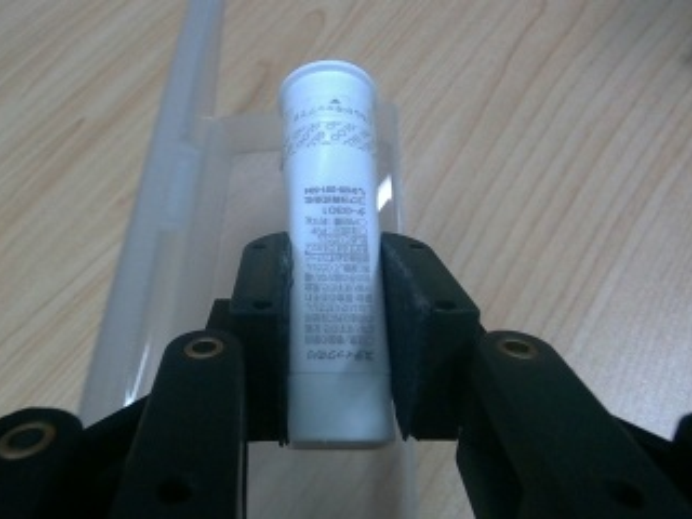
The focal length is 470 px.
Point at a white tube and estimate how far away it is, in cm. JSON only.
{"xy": [331, 232], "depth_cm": 9.8}
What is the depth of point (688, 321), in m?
0.137
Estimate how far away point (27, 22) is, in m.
0.279
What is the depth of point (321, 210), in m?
0.100
